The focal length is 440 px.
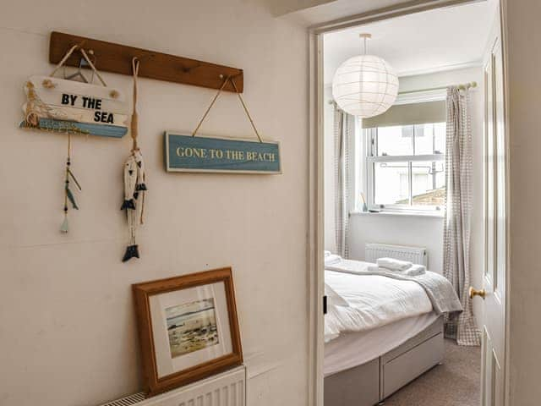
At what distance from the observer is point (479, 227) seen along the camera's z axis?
4.21 m

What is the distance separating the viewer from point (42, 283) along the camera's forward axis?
1064mm

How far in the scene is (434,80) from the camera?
4.48m

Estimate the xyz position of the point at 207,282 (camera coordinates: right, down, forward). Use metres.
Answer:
(-0.20, 0.25, 1.39)

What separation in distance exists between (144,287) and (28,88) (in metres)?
0.58

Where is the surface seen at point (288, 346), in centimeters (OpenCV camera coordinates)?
(7, 55, 169)

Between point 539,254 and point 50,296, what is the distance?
1275mm

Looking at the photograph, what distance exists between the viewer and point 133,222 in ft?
4.02

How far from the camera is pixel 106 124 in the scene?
115cm

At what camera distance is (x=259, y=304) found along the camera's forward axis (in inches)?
62.2

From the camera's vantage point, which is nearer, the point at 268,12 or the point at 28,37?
the point at 28,37

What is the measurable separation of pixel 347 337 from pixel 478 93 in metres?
2.86

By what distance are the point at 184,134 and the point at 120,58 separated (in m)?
0.27

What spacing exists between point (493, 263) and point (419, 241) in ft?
10.0

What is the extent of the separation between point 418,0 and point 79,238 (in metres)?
1.28

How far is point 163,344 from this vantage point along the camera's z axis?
125 centimetres

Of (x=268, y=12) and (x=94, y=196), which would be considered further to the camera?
(x=268, y=12)

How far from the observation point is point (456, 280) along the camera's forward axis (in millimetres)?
4293

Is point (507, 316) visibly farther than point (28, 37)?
Yes

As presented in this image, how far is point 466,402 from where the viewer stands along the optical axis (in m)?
2.97

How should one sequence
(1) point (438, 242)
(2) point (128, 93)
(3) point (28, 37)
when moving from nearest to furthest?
(3) point (28, 37), (2) point (128, 93), (1) point (438, 242)

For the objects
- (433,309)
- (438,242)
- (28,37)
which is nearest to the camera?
(28,37)

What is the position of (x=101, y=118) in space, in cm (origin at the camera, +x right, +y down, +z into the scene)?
(-43, -22, 114)
